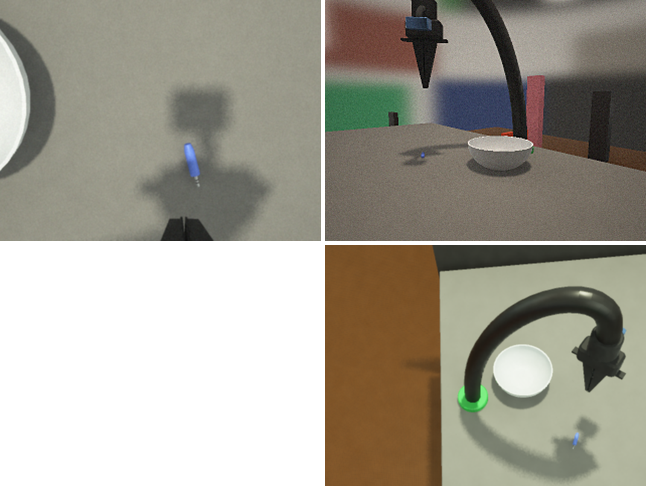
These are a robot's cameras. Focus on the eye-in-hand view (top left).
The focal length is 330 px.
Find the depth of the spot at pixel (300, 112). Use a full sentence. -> Looking through the camera, the spot at pixel (300, 112) is about 339 millimetres away.
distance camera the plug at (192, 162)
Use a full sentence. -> From the viewpoint of this photo, the plug at (192, 162) is 338 millimetres away.
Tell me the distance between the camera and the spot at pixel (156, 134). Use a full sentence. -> From the lens, the spot at pixel (156, 134) is about 342 millimetres away.
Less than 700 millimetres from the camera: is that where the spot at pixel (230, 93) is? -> yep
